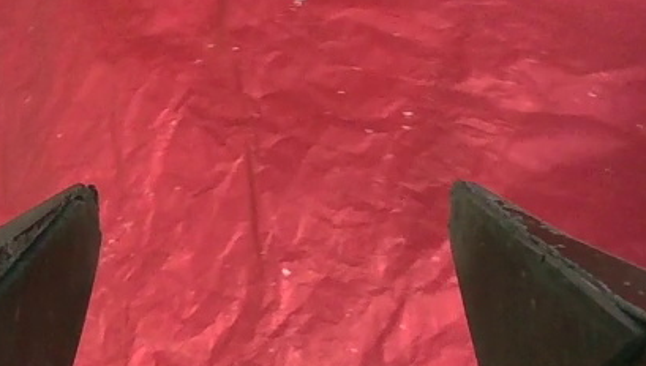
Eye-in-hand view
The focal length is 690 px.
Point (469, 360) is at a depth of 14 inches.
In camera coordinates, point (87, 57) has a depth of 18 inches.
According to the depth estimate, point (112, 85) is 18 inches from the camera.
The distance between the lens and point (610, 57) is 13 inches.
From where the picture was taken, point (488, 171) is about 14 inches away.
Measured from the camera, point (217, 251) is 17 inches away.
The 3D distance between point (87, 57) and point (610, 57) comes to 13 inches.
